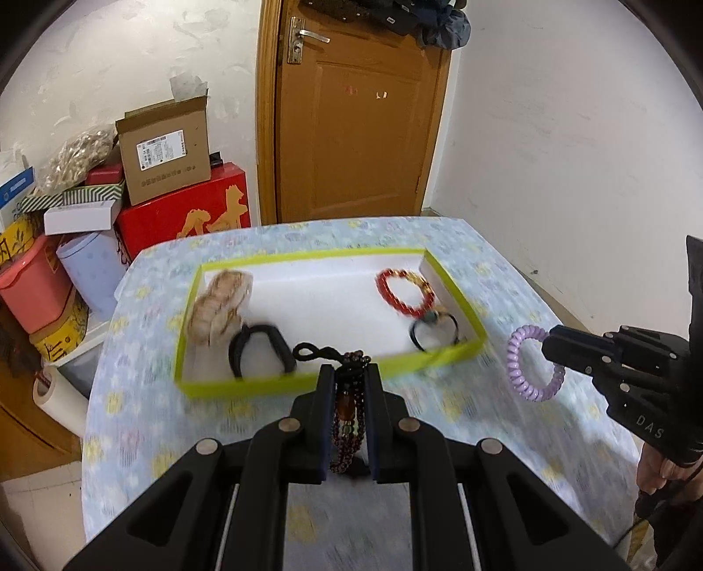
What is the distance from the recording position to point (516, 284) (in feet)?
1.153

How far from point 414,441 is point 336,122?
1042 mm

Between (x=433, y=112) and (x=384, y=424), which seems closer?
(x=384, y=424)

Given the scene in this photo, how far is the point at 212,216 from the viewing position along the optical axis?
2.259 ft

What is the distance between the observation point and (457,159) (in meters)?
1.198

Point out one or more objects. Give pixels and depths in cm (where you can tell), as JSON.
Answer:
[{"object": "lime-green tray", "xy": [317, 384]}, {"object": "pink tub", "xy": [33, 290]}, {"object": "red box", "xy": [185, 220], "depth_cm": 63.5}, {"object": "bead", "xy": [433, 332], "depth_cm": 27.0}, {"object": "red beaded bracelet", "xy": [404, 292]}, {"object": "black hair band", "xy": [259, 352]}]

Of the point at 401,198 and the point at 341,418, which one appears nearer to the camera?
the point at 341,418

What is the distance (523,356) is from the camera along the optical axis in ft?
0.837

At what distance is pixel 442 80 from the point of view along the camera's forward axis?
0.912 m

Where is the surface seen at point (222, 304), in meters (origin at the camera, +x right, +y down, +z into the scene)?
(-0.106, 0.002, 0.212)

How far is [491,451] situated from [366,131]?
3.731ft

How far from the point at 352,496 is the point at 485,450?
13.5 cm

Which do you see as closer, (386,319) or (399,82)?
(386,319)

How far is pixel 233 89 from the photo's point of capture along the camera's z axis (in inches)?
23.17

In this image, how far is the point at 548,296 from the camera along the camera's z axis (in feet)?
3.371

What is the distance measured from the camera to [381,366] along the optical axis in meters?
0.209

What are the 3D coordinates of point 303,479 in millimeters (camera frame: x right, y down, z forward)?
(-13, 53, 66)

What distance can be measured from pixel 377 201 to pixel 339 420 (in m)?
1.250
